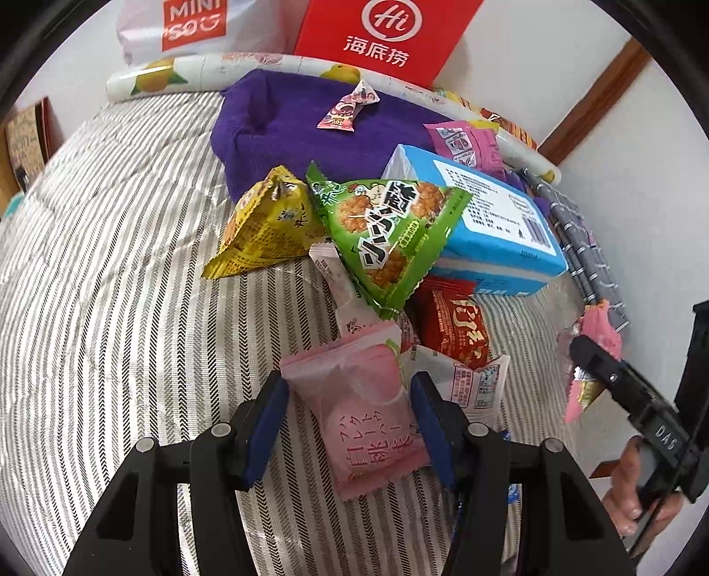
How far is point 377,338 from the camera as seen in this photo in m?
0.110

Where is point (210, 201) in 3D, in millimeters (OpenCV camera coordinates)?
(-96, -73, 160)

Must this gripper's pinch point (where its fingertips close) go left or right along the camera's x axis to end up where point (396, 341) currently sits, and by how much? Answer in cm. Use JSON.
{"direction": "right", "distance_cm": 2.0}

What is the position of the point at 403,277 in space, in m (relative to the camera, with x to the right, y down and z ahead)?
(0.023, -0.013, 0.117)

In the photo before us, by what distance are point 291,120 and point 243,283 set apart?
204 mm

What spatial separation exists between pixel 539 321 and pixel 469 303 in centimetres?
12.3

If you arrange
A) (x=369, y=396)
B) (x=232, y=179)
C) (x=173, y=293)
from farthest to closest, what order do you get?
(x=232, y=179) > (x=173, y=293) > (x=369, y=396)

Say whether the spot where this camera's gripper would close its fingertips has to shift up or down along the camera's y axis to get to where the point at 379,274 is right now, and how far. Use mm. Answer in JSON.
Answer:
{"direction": "up", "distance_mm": 49}

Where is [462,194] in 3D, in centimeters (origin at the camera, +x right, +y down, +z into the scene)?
(5.2, -5.2, 11.0)

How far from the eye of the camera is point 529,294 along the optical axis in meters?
0.219

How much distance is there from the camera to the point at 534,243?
16.1cm

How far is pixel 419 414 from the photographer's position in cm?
9.4

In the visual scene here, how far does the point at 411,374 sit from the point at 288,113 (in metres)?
0.286

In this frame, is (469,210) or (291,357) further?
(469,210)

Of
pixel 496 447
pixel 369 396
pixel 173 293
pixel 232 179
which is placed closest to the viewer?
pixel 496 447

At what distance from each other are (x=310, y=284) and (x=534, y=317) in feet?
0.674

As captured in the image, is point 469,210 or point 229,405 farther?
point 469,210

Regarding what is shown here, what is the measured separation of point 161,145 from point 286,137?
0.122m

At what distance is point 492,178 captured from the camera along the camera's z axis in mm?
186

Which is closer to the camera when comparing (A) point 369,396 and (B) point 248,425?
(B) point 248,425

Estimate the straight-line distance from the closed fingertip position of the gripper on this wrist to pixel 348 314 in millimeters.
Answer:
31

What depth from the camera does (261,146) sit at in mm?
147

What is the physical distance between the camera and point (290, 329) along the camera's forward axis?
0.449ft

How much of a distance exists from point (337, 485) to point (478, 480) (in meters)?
0.079

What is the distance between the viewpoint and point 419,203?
111mm

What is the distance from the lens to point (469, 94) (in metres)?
0.414

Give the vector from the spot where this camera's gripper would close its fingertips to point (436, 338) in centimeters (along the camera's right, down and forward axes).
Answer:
(4.7, -1.9, 0.9)
